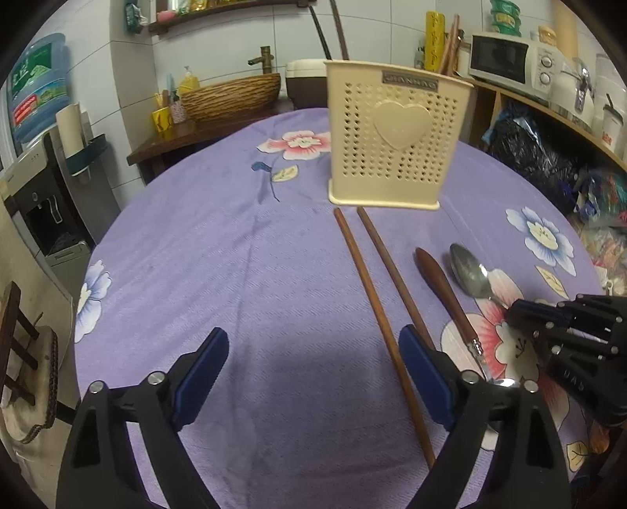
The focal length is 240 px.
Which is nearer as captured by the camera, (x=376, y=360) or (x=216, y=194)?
(x=376, y=360)

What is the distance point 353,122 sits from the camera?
0.620 ft

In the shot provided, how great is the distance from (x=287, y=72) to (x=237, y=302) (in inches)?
29.34

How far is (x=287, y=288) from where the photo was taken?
18.3 cm

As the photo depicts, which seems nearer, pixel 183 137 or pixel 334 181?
pixel 334 181

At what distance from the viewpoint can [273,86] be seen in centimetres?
66.2

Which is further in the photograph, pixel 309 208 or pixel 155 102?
pixel 155 102

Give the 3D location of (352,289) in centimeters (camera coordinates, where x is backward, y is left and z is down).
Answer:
(-18.1, -2.9, 2.0)

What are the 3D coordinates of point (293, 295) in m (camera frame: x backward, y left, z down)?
(-0.178, 0.015, 0.024)

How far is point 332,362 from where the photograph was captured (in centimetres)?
14.3

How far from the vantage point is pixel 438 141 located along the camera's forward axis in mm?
192

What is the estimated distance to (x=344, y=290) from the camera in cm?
18.0

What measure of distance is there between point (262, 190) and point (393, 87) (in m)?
0.192

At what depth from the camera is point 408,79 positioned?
150 millimetres

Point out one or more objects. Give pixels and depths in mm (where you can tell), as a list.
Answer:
- cream perforated utensil holder (396, 137): 195 mm
- chair (20, 345)
- water dispenser (35, 129)
- metal spoon (470, 274): 168 mm
- woven basin (231, 92): 582 mm
- wooden-handled spoon (443, 286): 167 mm

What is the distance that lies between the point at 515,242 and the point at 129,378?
1.335 feet

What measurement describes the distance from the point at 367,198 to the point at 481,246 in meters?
0.138

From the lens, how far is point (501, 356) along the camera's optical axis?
0.426ft
